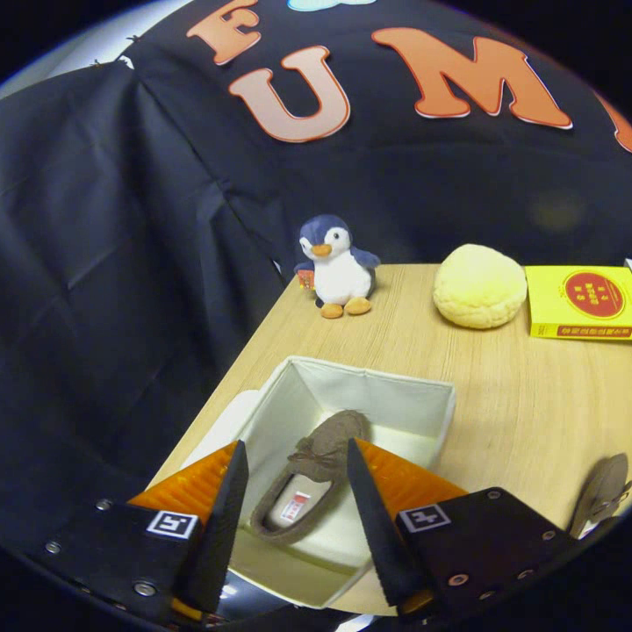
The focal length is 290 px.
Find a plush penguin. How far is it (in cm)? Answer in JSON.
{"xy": [335, 267], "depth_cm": 53.0}
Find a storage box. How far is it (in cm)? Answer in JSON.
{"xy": [405, 404], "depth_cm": 27.6}
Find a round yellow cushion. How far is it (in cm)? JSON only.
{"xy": [478, 285], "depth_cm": 37.1}
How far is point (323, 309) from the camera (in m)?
0.59
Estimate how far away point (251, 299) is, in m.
0.99
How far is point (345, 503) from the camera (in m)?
0.30
